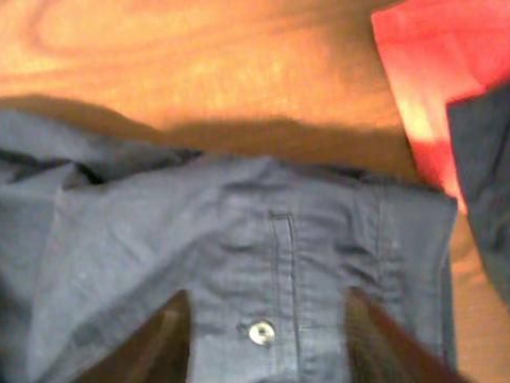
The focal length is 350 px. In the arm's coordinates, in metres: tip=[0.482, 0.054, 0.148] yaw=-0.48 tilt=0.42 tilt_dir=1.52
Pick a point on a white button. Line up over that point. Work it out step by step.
White button: at (262, 334)
Spot straight below the gripper: (304, 233)
Offset right in the image ≈ -0.027 m
Offset up in the image ≈ -0.071 m
Image right, in the arm's axes = (cos(yaw), sin(yaw)) = (cos(-0.48), sin(-0.48)) = (0.887, -0.462)
Image up, in the arm's axes = (-sin(yaw), cos(yaw)) = (0.462, 0.887)
Move = offset right × image right + offset up × image up = -0.027 × (0.887, -0.462) + (-0.071) × (0.462, 0.887) = (-0.057, -0.051) m
Target = tip + move = (0.482, 0.054) + (-0.057, -0.051) = (0.425, 0.003) m
Length of the move = √((-0.057)² + (-0.051)²) = 0.076 m
Lined up already (within 0.02 m)? 0.076 ≥ 0.02, so no
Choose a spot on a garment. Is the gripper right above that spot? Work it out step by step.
Garment: at (88, 222)
Spot straight below the gripper: (304, 233)
Offset right in the image ≈ -0.167 m
Offset up in the image ≈ 0.001 m
Image right, in the arm's axes = (cos(yaw), sin(yaw)) = (cos(-0.48), sin(-0.48)) = (0.887, -0.462)
Image up, in the arm's axes = (-sin(yaw), cos(yaw)) = (0.462, 0.887)
Move = offset right × image right + offset up × image up = -0.167 × (0.887, -0.462) + 0.001 × (0.462, 0.887) = (-0.148, 0.078) m
Target = tip + move = (0.482, 0.054) + (-0.148, 0.078) = (0.334, 0.132) m
Length of the move = √((-0.148)² + 0.078²) = 0.167 m
Lined up (within 0.02 m)? 0.167 ≥ 0.02, so no
